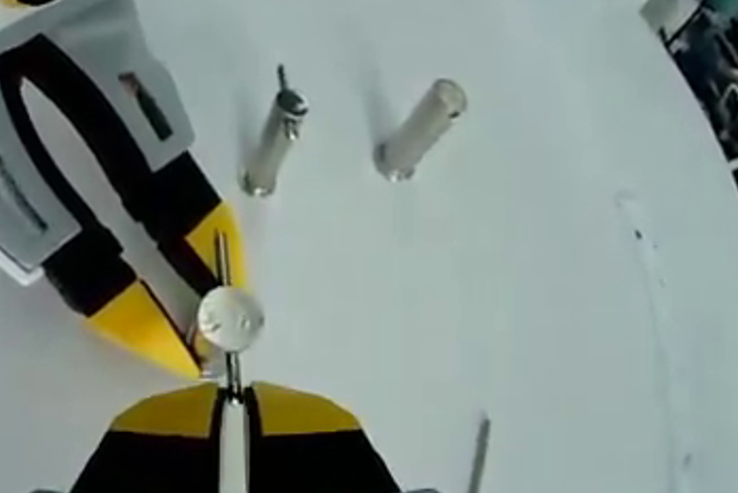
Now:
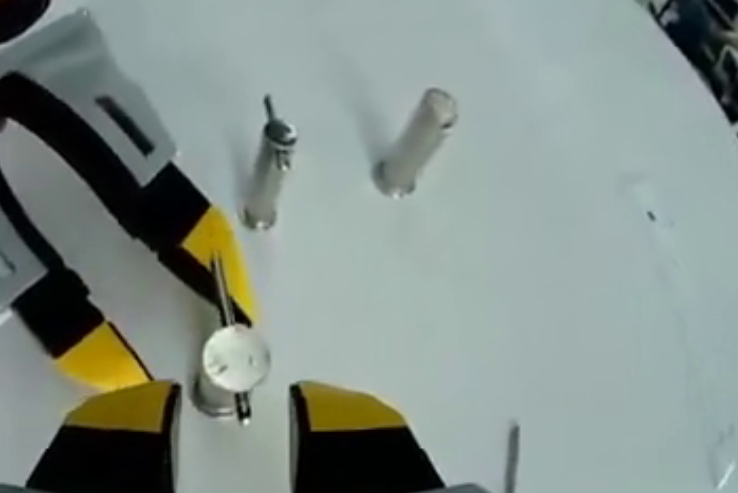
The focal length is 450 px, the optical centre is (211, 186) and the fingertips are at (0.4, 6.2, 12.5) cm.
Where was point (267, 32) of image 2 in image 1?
[285, 5]
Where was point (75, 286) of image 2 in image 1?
[108, 244]
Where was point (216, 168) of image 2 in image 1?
[222, 132]
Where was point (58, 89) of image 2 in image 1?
[81, 59]
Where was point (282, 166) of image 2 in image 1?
[290, 134]
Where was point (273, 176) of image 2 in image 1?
[280, 144]
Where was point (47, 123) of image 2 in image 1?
[66, 92]
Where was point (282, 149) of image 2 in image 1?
[292, 118]
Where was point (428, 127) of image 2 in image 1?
[435, 115]
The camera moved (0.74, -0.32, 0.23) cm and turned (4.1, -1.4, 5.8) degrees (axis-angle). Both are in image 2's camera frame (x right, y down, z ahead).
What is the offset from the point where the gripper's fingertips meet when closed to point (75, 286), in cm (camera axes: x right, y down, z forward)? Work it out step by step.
Same point in image 1: (108, 244)
Lens distortion: too large to triangulate
Depth ≈ 13.1 cm
Right of the camera ≈ -4.2 cm
Down from the camera ≈ 3.1 cm
From the fingertips = (right, down, depth) − fingertips = (-4.2, 3.1, 13.1) − (0.4, 6.2, 12.5) = (-4.6, -3.1, 0.6) cm
If I closed now, would that point be between the fingertips? no
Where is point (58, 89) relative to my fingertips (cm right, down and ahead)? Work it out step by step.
Same point in image 1: (81, 59)
Lens distortion: small
Without the rotation = (81, 59) rotated by (-4.1, 1.4, -5.8) degrees = (85, 107)
Disparity in x = 85 − 58 = 27 px
Pixels from centre = 85 − 211 = -126 px
Depth = (focal length × move right − pixels from centre × move ahead) / disparity = (450 × 0.74 − (-126) × 0.23) / 27 = (333 − (-28.98)) / 27 = 361.98 / 27 = 13.4 cm
Right of the camera ≈ -4.9 cm
Down from the camera ≈ -3.0 cm
From the fingertips = (right, down, depth) − fingertips = (-4.9, -3.0, 13.4) − (0.4, 6.2, 12.5) = (-5.3, -9.2, 0.9) cm
If I closed now, would that point be between the fingertips? no
